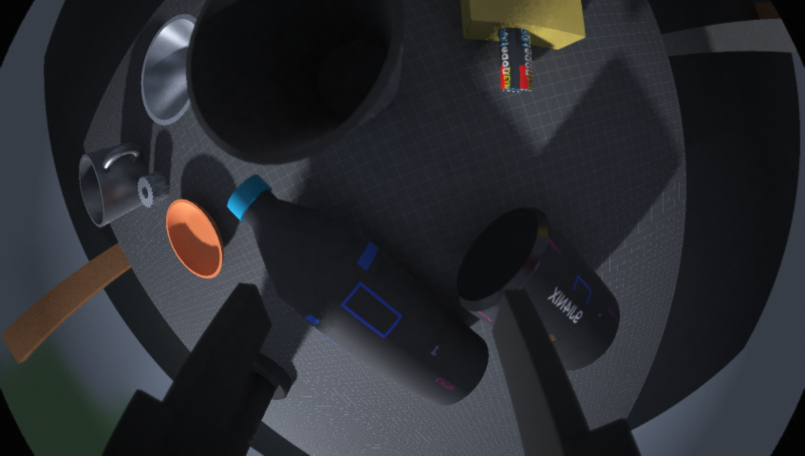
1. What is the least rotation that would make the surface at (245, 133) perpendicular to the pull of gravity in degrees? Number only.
83
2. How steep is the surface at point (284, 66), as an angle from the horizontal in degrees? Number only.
83
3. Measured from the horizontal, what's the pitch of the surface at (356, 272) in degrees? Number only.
55
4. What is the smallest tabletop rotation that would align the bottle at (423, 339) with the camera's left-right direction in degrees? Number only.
45
